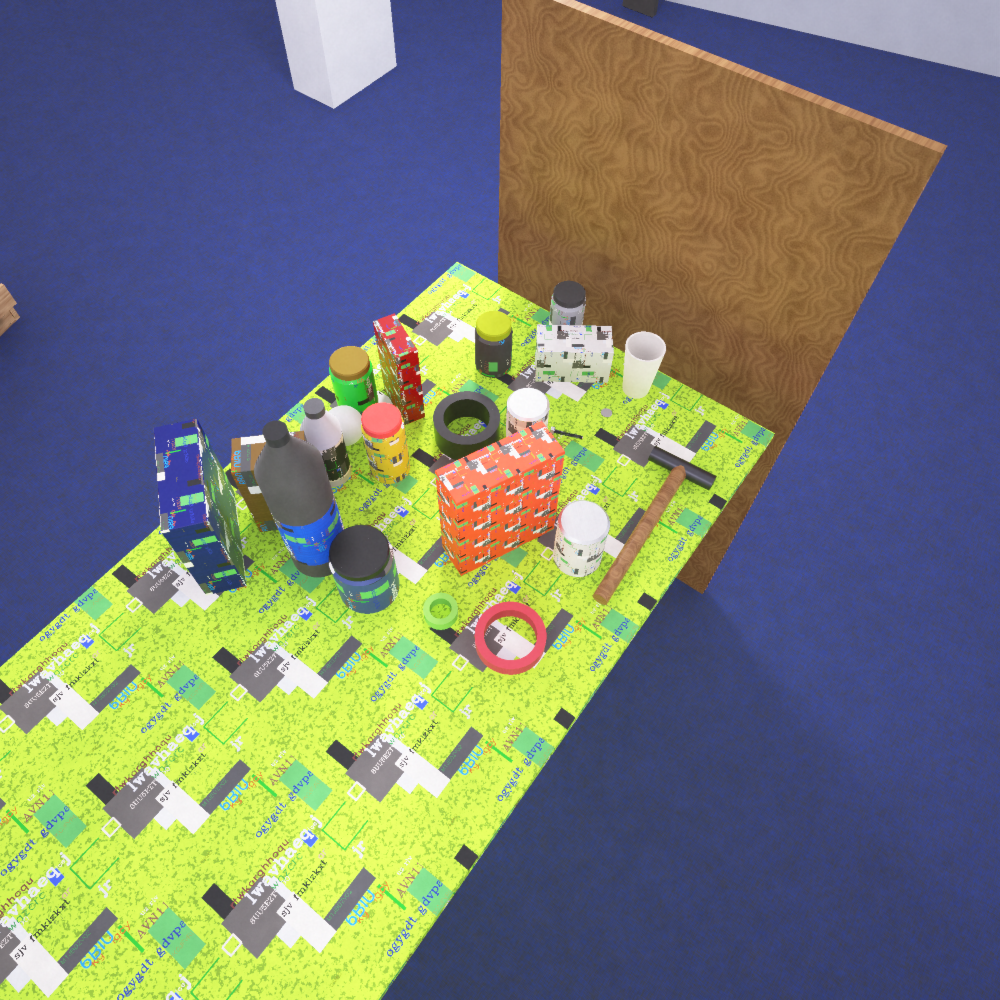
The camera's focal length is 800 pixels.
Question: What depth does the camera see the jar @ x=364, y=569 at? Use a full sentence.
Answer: Looking through the camera, the jar @ x=364, y=569 is about 107 cm away.

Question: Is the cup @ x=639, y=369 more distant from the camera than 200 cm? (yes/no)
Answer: no

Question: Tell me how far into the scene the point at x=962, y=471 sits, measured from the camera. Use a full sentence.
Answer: The z-distance from the camera to the point at x=962, y=471 is 240 cm.

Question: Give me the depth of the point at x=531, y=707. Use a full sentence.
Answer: The point at x=531, y=707 has a depth from the camera of 110 cm.

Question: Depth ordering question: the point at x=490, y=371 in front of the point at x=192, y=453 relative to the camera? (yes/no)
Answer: no

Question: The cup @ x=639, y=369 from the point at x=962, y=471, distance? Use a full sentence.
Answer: Taking depth into account, the cup @ x=639, y=369 and the point at x=962, y=471 are 160 cm apart.

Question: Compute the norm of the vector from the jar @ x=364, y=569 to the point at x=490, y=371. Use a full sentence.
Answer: The distance of the jar @ x=364, y=569 from the point at x=490, y=371 is about 48 cm.

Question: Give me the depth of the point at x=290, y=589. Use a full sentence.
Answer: The camera's distance to the point at x=290, y=589 comes out to 119 cm.

